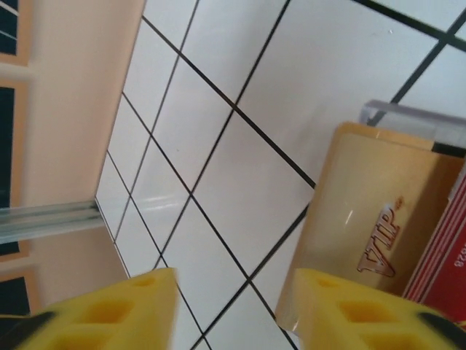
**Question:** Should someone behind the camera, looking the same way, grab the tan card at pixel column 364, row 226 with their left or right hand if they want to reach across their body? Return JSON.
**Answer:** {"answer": "left"}

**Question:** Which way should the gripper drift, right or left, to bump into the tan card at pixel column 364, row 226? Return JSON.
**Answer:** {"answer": "right"}

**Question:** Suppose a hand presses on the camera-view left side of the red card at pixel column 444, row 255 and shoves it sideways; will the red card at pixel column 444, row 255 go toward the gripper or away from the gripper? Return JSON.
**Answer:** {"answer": "away from the gripper"}

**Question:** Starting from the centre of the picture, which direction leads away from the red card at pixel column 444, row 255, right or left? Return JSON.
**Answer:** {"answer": "left"}

